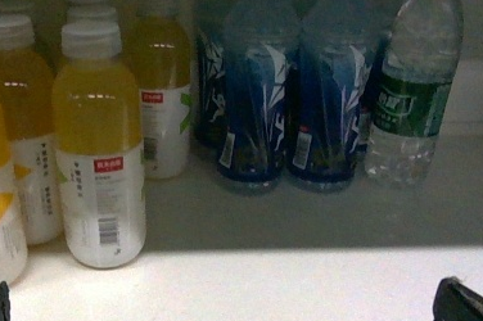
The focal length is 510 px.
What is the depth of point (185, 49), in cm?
50.0
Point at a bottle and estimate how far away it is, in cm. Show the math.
Position in the image: (423, 50)
Edges: (385, 57), (452, 75)
Apparent span = sqrt((452 - 385)**2 + (75 - 57)**2) = 69 px
Physical span ~ 6.2 cm
Distance = focal length * physical span / apparent span = 510 * 6.2 / 69 = 45.8 cm
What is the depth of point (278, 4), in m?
0.459
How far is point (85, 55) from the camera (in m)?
0.347
